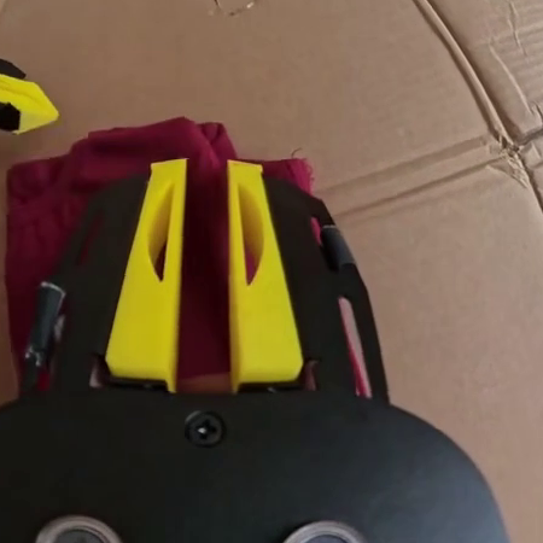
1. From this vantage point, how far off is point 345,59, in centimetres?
Point 345,59 sits about 23.8 cm away.
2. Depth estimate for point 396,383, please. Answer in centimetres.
About 22.3 cm from the camera.
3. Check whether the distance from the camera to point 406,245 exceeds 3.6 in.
Yes
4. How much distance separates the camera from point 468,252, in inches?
Somewhere near 8.7 in.
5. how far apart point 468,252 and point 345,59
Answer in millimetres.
They're about 174 mm apart.
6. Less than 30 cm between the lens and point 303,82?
Yes
